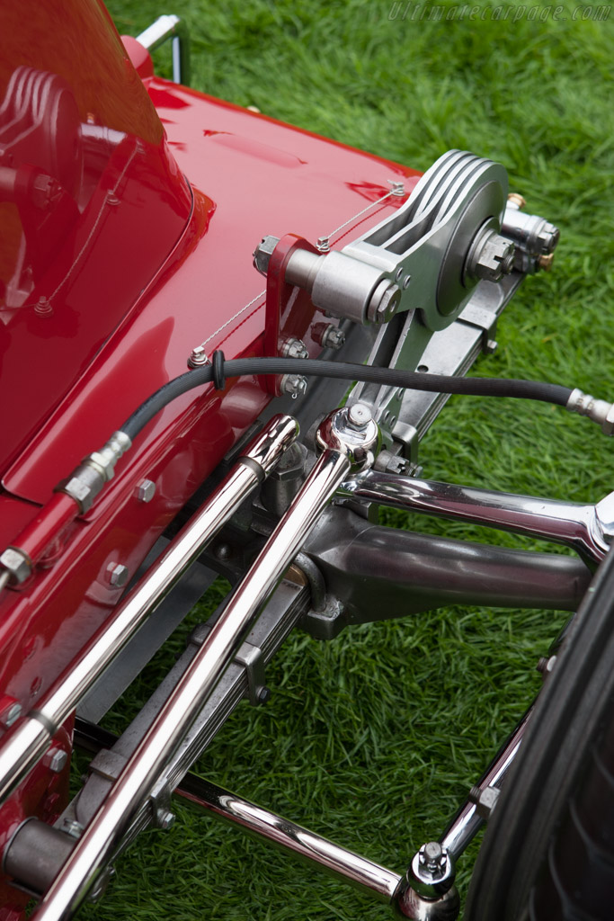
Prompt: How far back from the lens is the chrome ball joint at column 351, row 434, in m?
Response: Approximately 1.155 meters.

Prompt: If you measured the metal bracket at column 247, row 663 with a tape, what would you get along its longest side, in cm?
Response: Approximately 7.5 centimeters.

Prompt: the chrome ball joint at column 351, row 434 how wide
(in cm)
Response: Approximately 4.9 centimeters.

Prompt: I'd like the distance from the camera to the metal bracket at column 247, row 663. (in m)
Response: Approximately 1.149 meters.

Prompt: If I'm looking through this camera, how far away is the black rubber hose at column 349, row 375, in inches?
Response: Approximately 45.2 inches.

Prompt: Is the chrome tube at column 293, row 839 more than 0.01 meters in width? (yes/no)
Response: Yes.

